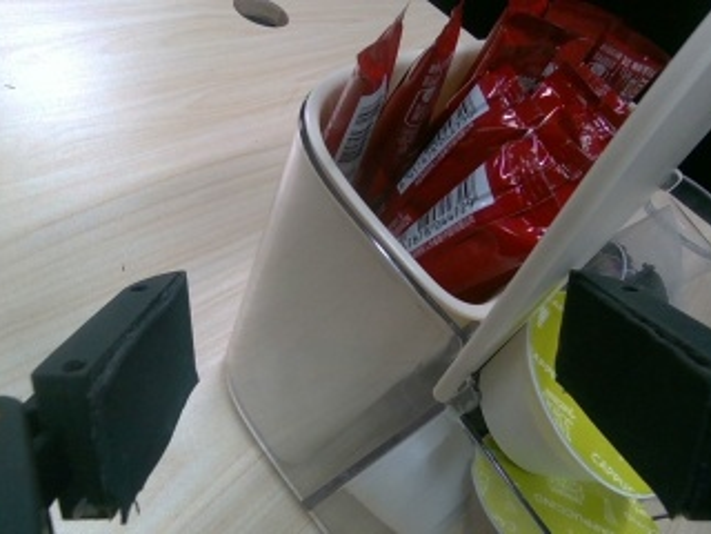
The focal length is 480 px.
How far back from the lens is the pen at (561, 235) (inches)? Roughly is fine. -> I'd need a view that shows the pen, and this one doesn't.
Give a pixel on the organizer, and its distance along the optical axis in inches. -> (334, 334), 5 inches
